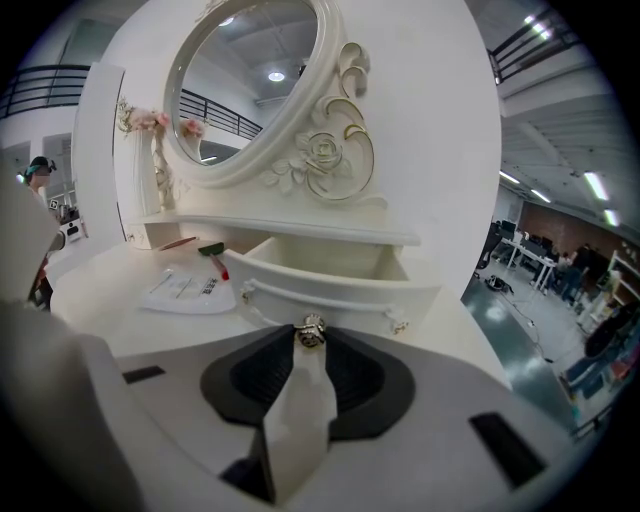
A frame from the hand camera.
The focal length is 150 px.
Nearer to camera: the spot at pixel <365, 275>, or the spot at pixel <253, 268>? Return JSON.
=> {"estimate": "spot at pixel <253, 268>"}
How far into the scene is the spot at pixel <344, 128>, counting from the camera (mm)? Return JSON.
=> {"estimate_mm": 202}
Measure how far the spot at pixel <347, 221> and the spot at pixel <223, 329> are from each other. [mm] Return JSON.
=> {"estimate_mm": 243}
